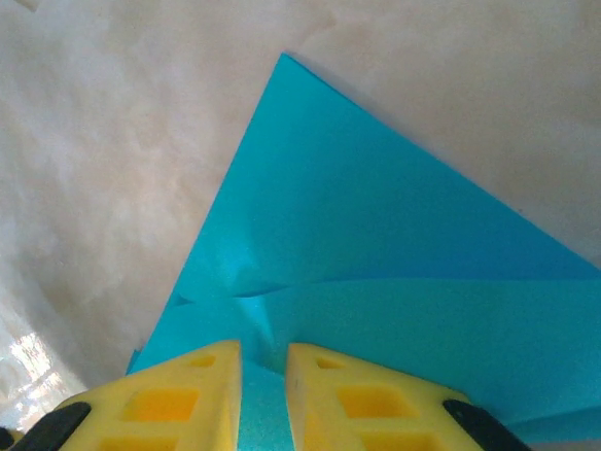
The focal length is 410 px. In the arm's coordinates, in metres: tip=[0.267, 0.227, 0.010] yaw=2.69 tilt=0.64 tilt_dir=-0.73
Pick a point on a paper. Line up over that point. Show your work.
Paper: pixel (375, 244)
Where the gripper would land: (274, 361)
Gap right in the picture ≈ 0.021 m
Gap up in the picture ≈ 0.034 m
Picture right, in the arm's axes = (cos(yaw), sin(yaw)) = (cos(2.69), sin(2.69)) = (-0.900, 0.436)
Picture up, in the arm's axes = (-sin(yaw), cos(yaw)) = (-0.436, -0.900)
Move = gap right · picture right + gap up · picture up = 0.021 · (-0.900, 0.436) + 0.034 · (-0.436, -0.900) = (-0.034, -0.021) m
New position = tip + move = (0.267, 0.227) + (-0.034, -0.021) = (0.233, 0.206) m
Length of the move = √((-0.034)² + (-0.021)²) = 0.040 m
Lined up before moving (within 0.02 m)? 0.040 ≥ 0.02, so no
